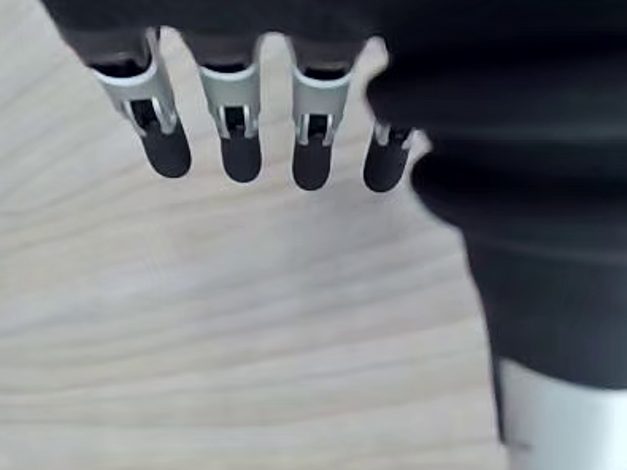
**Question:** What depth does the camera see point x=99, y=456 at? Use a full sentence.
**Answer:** The camera is separated from point x=99, y=456 by 0.295 m.

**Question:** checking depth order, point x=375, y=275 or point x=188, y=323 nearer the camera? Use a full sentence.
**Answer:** Of point x=375, y=275 and point x=188, y=323, nearest the camera position is point x=375, y=275.

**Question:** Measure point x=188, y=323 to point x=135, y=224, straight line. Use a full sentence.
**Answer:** The segment joining point x=188, y=323 and point x=135, y=224 has a length of 0.081 m.

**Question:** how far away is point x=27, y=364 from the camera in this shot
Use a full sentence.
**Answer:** The estimated depth of point x=27, y=364 from the camera is 0.340 m.

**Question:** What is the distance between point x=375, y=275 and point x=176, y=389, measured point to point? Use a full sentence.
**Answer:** In the real scene, point x=375, y=275 and point x=176, y=389 are separated by 0.130 m, point to point.

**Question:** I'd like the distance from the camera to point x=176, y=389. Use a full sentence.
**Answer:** Measured from the camera, point x=176, y=389 is 0.260 m away.

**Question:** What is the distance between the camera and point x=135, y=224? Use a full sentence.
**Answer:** The distance between the camera and point x=135, y=224 comes out to 0.304 m.

